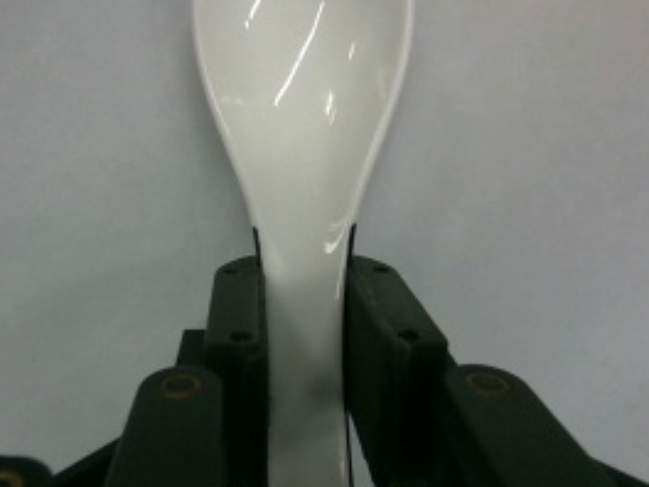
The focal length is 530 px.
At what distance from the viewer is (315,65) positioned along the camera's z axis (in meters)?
0.089

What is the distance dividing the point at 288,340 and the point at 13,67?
82mm

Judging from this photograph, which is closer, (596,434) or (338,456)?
(338,456)

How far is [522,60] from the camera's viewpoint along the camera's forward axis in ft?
0.433

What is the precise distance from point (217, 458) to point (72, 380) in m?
0.068

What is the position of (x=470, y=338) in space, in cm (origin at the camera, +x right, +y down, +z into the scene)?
(3.3, 2.2, 12.8)

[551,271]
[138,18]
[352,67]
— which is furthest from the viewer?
[551,271]

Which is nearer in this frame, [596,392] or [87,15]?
[87,15]

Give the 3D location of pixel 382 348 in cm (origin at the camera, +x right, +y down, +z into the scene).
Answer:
(0.8, 1.4, 7.3)

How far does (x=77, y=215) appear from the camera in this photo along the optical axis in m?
0.108

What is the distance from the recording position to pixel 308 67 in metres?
0.089

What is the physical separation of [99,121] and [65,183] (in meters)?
0.015

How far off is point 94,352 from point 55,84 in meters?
0.058

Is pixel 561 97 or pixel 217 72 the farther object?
pixel 561 97

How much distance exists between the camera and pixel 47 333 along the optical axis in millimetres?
105

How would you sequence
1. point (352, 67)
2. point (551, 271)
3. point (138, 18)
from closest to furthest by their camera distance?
point (352, 67) → point (138, 18) → point (551, 271)

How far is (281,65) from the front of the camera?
0.290 ft

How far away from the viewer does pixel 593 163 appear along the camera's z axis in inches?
5.34

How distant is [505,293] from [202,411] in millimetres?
89

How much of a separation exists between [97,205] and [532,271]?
100mm

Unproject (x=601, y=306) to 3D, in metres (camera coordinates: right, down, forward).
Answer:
(0.065, 0.015, 0.135)

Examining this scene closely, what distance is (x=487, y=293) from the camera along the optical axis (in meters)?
0.129

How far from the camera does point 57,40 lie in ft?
0.353
